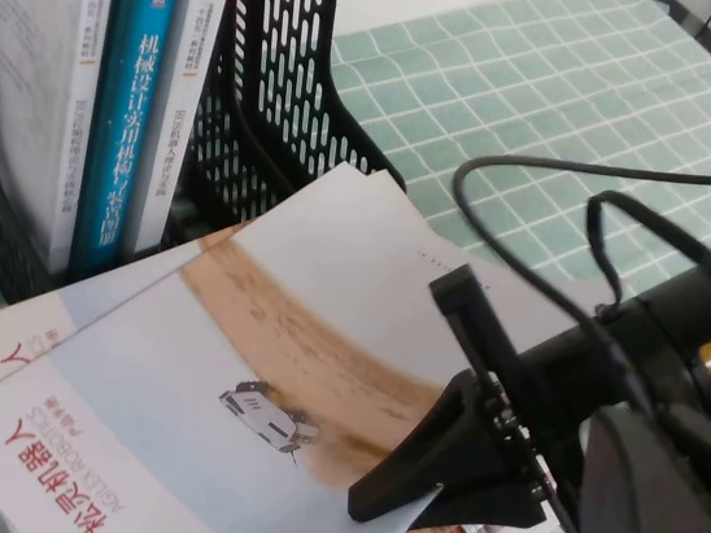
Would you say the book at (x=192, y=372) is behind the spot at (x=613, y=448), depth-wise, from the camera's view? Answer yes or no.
yes
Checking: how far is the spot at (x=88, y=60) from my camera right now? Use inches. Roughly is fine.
14 in
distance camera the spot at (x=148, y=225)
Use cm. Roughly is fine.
45 cm
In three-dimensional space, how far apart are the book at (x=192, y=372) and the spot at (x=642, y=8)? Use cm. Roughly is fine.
91 cm
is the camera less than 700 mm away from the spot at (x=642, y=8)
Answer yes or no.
no
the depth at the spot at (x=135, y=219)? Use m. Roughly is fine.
0.44 m
